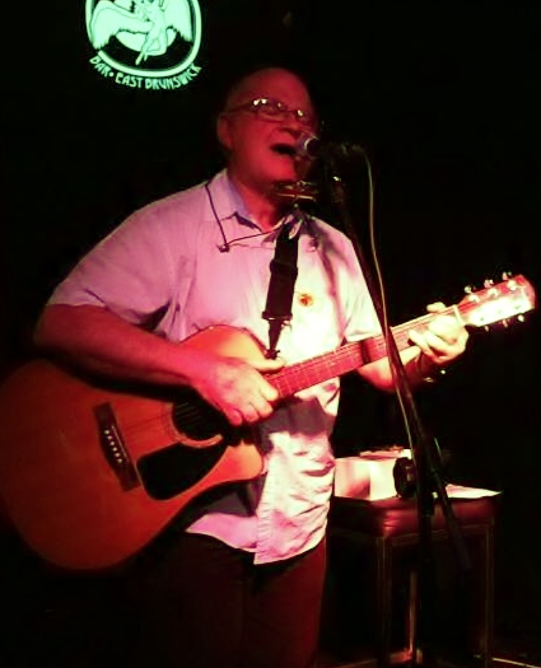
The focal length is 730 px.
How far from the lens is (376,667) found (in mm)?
2317

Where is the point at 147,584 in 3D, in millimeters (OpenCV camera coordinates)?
(-296, 601, 1729)

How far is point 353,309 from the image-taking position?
2.05 m

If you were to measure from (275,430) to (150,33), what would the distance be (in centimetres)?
174

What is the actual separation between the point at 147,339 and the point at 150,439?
0.85 ft

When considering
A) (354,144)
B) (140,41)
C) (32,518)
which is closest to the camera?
(354,144)

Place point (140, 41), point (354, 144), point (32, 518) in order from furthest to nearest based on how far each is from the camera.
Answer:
point (140, 41) → point (32, 518) → point (354, 144)

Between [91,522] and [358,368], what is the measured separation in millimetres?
790

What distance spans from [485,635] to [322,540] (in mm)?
922

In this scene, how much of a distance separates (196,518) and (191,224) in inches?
28.9

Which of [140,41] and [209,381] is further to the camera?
[140,41]

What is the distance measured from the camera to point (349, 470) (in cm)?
247

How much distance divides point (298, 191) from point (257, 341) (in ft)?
1.24

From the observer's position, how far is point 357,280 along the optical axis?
2.06 metres

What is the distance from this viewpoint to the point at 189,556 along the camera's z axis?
5.61ft

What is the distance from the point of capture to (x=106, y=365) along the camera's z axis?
1.80 meters

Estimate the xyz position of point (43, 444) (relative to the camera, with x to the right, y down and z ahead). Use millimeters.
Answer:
(-571, 279, 1825)

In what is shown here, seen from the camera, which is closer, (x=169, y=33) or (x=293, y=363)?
(x=293, y=363)

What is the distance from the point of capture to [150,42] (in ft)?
9.04

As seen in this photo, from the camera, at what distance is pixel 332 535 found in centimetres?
246

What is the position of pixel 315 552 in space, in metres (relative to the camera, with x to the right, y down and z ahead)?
(0.11, 0.56, 1.85)

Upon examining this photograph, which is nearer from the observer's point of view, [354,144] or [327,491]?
[354,144]

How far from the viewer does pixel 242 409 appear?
5.51 feet
